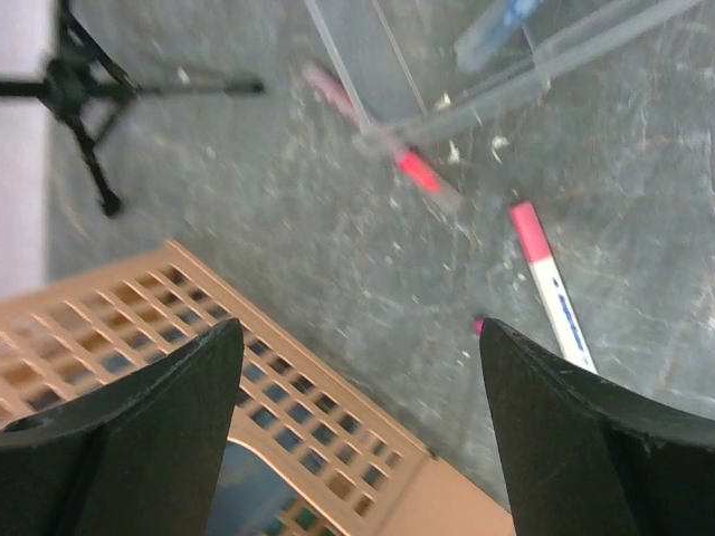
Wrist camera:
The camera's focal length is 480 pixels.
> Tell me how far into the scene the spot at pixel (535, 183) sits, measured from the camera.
24.2 centimetres.
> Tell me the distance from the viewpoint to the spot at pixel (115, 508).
7.4 centimetres.
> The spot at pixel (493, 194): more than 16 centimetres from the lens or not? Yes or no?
Yes.
